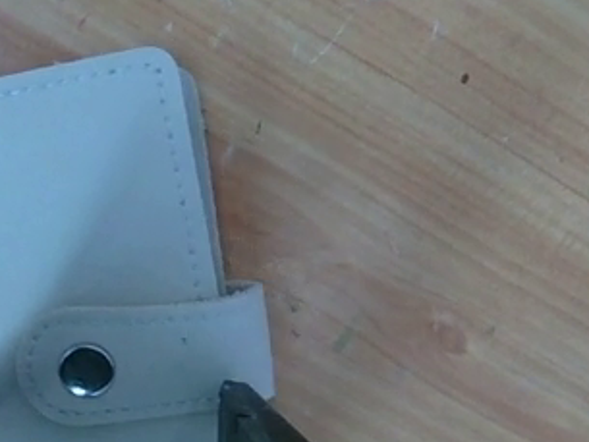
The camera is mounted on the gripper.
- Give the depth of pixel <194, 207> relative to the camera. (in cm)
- 15.2cm
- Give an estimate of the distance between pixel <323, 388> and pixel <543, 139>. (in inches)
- 2.5in
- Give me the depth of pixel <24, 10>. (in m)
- 0.151m
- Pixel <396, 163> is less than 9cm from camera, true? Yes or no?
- No
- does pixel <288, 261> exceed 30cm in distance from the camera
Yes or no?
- No
